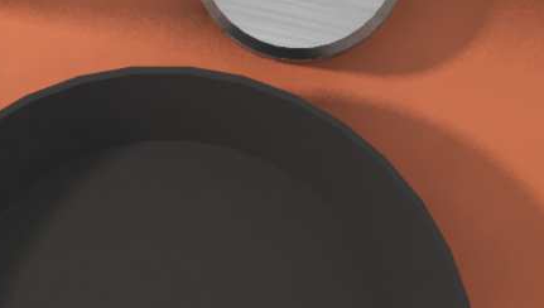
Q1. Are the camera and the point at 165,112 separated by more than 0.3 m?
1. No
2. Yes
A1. 2

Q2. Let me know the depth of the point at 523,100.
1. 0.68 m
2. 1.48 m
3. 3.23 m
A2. 1

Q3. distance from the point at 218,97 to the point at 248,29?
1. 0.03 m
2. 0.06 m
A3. 1

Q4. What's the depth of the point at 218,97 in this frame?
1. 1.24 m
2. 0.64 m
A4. 2

